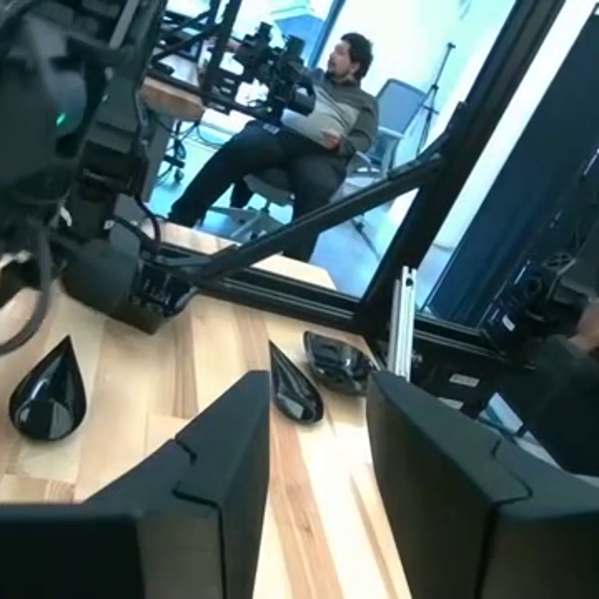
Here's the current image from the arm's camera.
Find the true width of the pointed black plate near x=49, y=405. (Unit: cm) 5.8
Guess how far the glossy black leaf-shaped mini plate near x=341, y=365 is from the lens. (Unit: cm) 56.5
